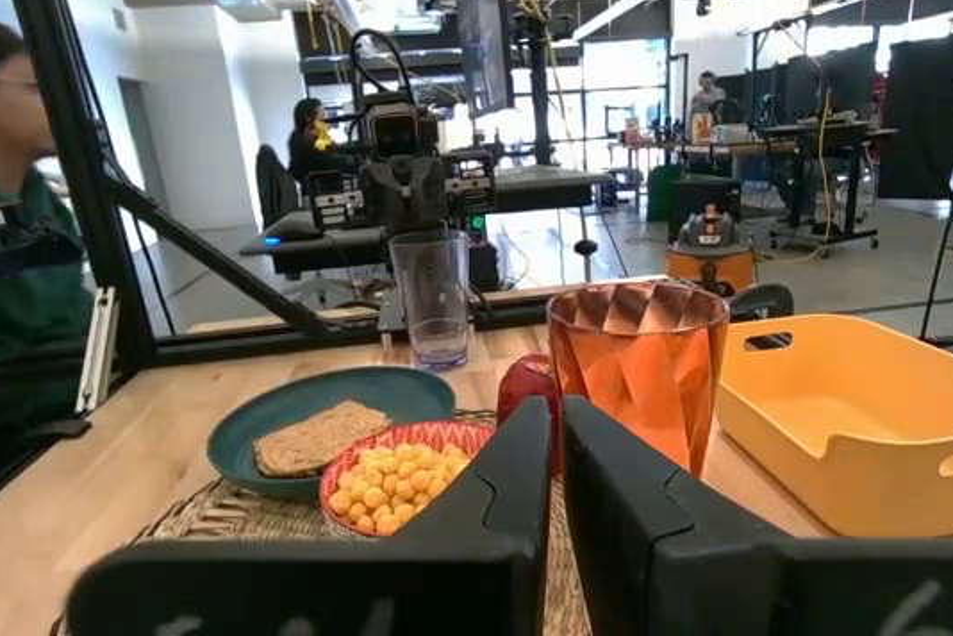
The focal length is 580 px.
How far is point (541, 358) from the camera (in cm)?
43.3
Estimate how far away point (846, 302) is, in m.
3.221
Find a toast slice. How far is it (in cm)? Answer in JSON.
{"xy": [304, 445], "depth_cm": 45.9}
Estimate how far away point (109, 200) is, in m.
0.650
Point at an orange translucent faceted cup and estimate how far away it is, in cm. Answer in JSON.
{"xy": [654, 342], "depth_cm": 25.7}
